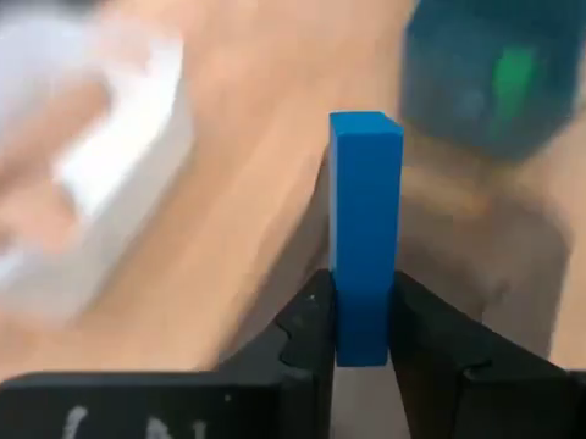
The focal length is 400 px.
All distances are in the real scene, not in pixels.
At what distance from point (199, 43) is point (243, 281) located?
26.4 cm

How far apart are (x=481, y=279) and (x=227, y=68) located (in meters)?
0.29

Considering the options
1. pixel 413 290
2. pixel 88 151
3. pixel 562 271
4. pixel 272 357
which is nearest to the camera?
pixel 272 357

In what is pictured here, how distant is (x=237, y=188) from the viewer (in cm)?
31.1

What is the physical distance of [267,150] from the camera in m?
0.33

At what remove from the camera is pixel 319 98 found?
0.36 m

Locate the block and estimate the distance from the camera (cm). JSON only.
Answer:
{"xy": [365, 207], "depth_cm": 8.3}

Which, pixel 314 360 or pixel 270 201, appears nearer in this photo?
pixel 314 360

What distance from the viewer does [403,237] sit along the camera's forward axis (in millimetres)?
287

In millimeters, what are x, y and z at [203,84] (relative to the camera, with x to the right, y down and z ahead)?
(-83, -125, 373)

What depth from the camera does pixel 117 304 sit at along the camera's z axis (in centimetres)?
26.3

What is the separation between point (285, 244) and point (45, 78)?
22.5 centimetres

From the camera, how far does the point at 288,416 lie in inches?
1.59

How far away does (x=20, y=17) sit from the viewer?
28.7 cm

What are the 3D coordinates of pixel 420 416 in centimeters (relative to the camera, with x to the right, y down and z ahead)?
(2.4, 3.7, 7.3)

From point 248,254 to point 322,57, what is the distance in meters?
0.23

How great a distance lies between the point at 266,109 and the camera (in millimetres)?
356

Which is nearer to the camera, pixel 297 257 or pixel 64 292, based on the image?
pixel 64 292
